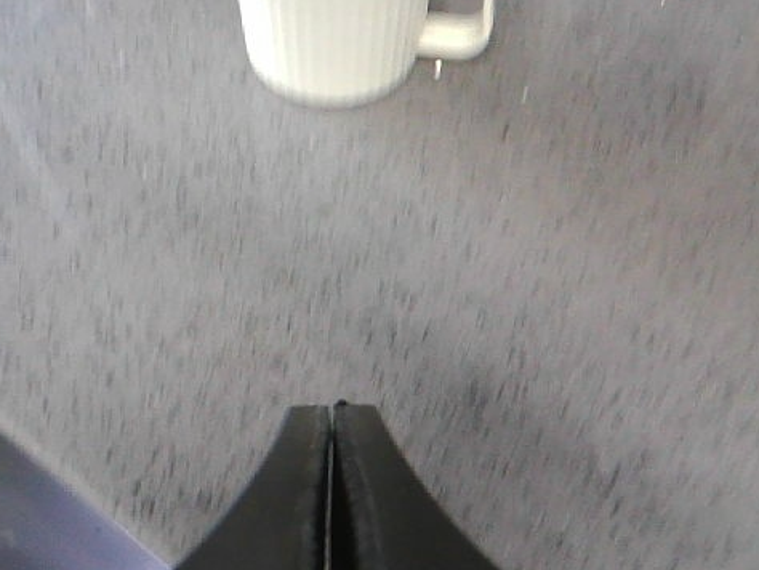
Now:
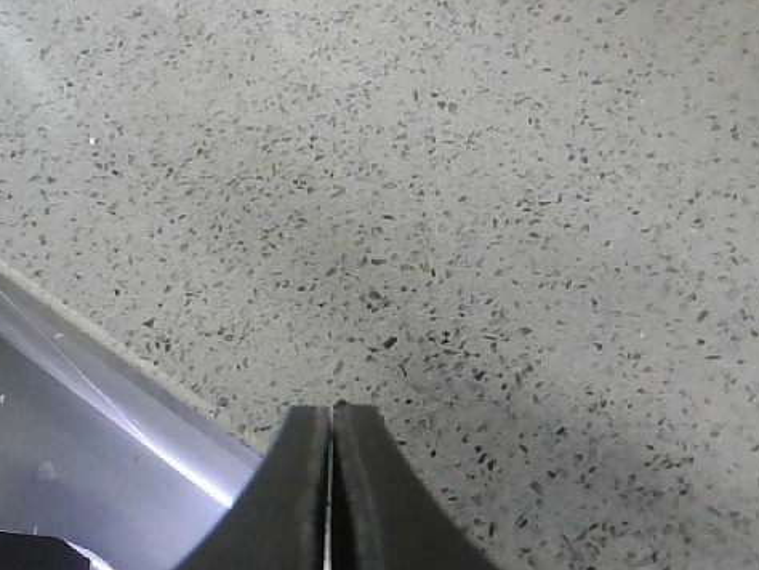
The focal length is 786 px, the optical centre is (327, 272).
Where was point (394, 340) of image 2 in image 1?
hidden
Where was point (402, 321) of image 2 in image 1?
hidden
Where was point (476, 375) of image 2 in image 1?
hidden
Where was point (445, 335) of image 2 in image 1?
hidden
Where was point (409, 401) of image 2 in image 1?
out of view
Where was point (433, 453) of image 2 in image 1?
out of view
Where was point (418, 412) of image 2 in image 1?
out of view
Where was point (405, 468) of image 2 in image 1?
on the gripper
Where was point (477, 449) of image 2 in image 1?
out of view
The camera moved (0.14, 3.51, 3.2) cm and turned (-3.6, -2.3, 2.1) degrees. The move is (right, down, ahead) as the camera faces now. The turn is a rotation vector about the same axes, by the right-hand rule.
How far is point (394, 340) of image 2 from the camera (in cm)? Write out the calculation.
Match in image 1: hidden, so can't triangulate
Estimated depth ≈ 20.7 cm
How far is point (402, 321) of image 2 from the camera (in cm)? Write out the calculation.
Match in image 1: hidden, so can't triangulate
Estimated depth ≈ 21.0 cm
